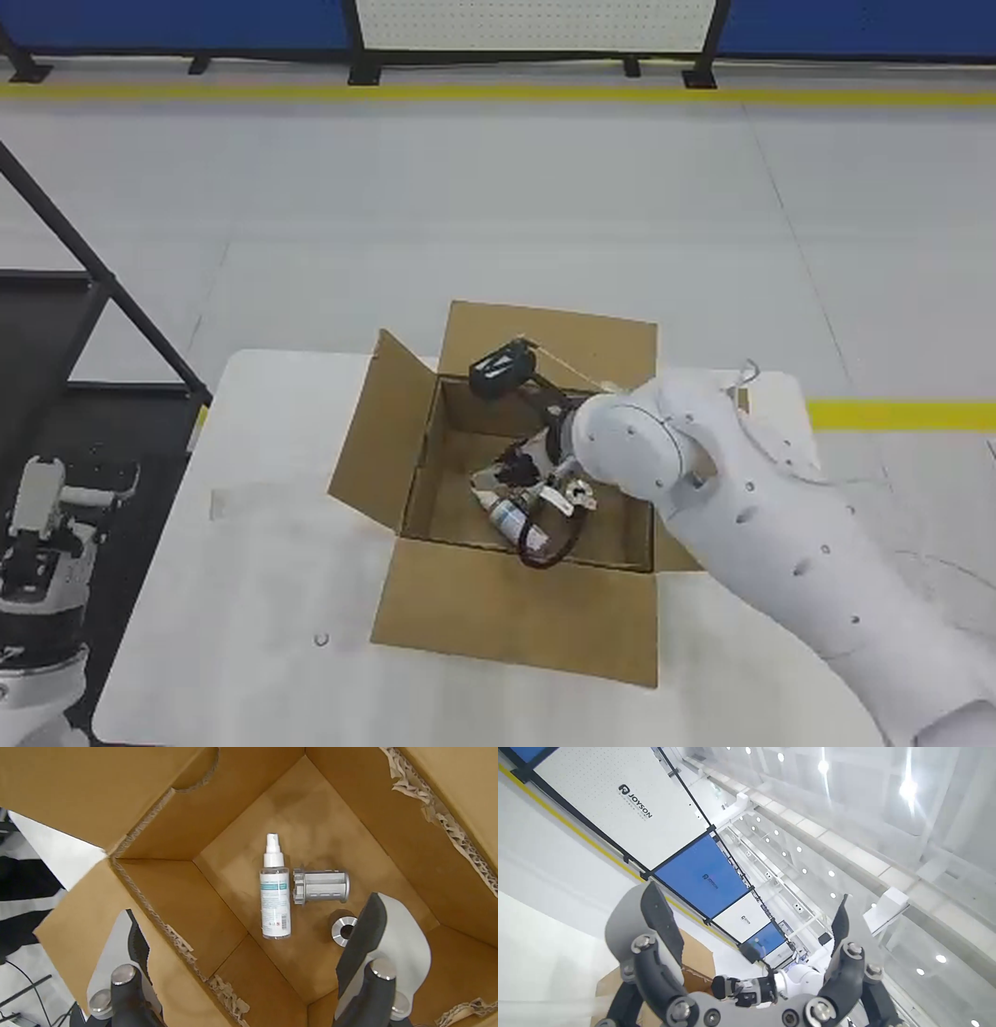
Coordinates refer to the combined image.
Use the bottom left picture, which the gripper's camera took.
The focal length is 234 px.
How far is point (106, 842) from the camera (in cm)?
20.3
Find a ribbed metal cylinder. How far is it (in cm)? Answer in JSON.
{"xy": [321, 885], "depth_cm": 28.2}
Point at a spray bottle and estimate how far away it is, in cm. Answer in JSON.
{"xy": [275, 894], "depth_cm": 29.8}
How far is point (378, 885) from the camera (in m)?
0.308
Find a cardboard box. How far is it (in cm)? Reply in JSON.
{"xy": [391, 753], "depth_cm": 15.6}
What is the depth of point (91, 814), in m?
0.176
